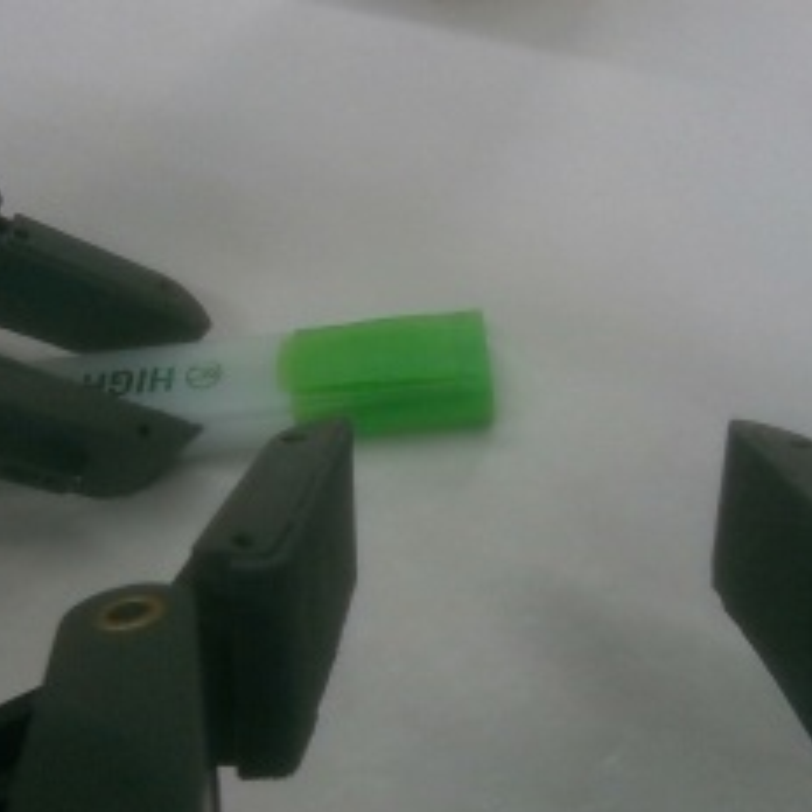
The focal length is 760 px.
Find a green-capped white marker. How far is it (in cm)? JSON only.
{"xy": [393, 372], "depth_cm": 15.0}
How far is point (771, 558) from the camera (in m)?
0.085
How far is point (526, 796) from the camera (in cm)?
12.3
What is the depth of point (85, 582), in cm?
14.8
